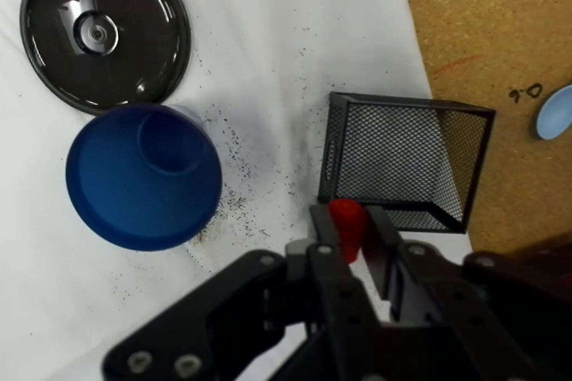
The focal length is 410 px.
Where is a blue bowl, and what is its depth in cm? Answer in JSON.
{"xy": [142, 166], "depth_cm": 31.9}
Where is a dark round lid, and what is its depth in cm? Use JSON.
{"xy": [105, 30], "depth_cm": 30.1}
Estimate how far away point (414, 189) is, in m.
0.371
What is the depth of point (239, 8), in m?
0.309
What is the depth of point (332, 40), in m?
0.322
